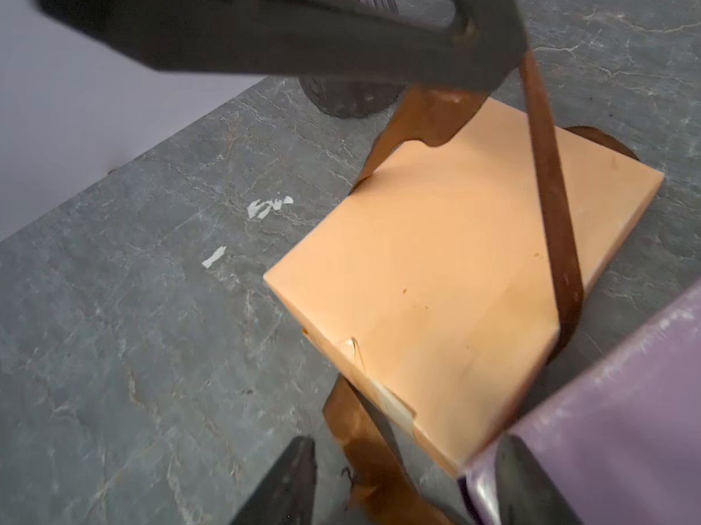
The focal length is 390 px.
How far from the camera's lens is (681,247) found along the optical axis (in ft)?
0.698

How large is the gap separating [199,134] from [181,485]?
29.0 cm

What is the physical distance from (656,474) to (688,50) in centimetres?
34.2

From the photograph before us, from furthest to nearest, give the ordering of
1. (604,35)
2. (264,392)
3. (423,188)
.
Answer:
(604,35), (264,392), (423,188)

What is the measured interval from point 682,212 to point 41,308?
1.545 feet

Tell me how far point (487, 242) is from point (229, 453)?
0.184m

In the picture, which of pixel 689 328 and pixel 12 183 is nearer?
pixel 689 328

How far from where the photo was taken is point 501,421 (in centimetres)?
14.2

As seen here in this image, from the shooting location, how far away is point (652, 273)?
0.211 m

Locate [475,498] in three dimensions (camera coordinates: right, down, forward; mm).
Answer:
(41, 71, 124)

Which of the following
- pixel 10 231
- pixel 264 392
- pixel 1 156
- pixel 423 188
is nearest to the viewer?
pixel 423 188

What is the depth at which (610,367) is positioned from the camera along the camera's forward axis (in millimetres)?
128

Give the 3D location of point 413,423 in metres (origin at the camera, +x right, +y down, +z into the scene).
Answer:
(0.025, 0.057, 0.150)

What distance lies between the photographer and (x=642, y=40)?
11.86 inches

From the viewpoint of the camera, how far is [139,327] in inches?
11.95

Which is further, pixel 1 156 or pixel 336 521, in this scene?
pixel 1 156

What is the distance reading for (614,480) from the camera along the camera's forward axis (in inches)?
4.47

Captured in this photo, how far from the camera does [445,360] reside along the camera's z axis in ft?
0.510

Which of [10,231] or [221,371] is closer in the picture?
[221,371]

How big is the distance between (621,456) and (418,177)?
14.4cm

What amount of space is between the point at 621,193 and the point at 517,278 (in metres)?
0.067

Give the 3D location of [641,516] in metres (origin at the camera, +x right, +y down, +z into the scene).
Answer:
(0.086, 0.070, 0.108)

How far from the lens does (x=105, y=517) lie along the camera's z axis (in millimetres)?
244
